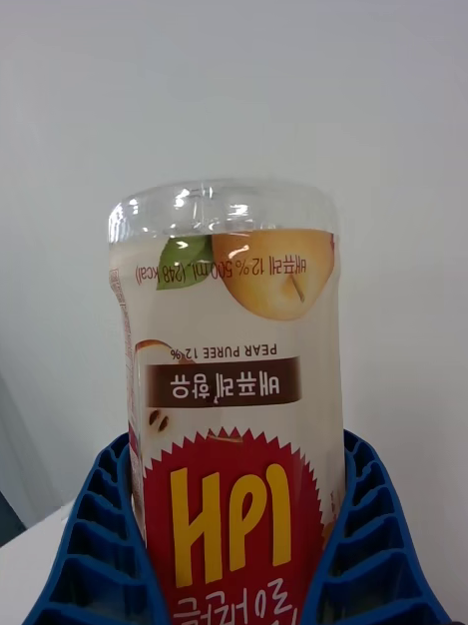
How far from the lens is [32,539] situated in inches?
23.75

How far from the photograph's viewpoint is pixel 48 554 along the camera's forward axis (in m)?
0.57

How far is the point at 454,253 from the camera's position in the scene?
0.24 meters

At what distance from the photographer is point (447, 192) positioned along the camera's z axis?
0.741 feet

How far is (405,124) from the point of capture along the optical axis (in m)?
0.22

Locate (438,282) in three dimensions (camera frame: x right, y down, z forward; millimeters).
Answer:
(129, -19, 247)

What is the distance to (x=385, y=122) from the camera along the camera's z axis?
231 mm

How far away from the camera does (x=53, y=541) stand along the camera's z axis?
0.60 meters

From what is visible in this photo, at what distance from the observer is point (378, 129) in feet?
0.77

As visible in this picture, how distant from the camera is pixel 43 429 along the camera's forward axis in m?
0.92
